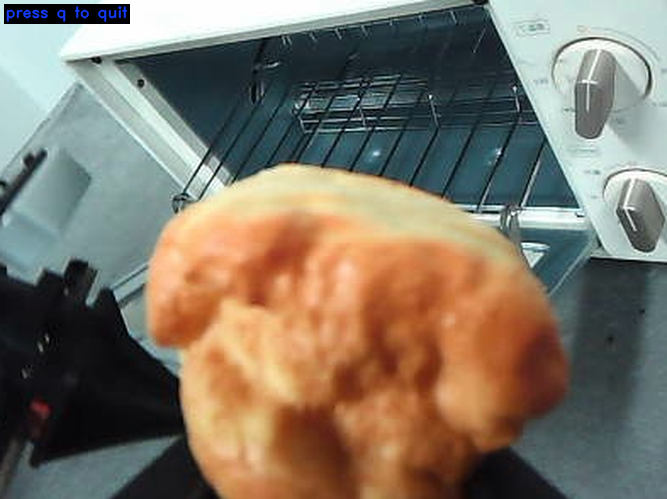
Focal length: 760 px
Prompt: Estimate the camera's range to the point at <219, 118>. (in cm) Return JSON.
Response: {"estimate_cm": 53.8}

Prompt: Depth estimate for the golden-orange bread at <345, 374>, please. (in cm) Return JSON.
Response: {"estimate_cm": 8.1}

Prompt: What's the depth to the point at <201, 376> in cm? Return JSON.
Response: {"estimate_cm": 8.5}

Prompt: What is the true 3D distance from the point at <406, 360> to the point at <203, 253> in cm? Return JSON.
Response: {"estimate_cm": 2.5}

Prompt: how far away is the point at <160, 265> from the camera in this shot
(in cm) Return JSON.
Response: {"estimate_cm": 8.8}

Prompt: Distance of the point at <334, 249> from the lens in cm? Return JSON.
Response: {"estimate_cm": 8.3}

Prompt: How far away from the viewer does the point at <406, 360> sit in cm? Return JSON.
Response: {"estimate_cm": 8.2}

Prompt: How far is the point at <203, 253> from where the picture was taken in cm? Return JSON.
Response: {"estimate_cm": 8.4}

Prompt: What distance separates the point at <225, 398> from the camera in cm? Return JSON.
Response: {"estimate_cm": 8.3}

